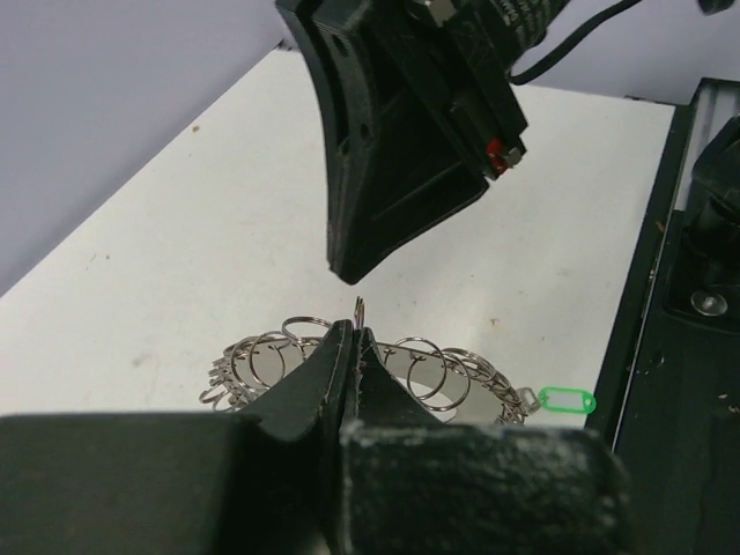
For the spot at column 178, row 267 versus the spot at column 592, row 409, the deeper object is the spot at column 178, row 267.
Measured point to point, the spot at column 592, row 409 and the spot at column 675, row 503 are 0.088 metres apart.
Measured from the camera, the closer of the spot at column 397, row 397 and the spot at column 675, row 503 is the spot at column 397, row 397.
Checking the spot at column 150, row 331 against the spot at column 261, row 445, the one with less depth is the spot at column 261, row 445.
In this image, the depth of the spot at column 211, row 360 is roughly 0.492 metres.
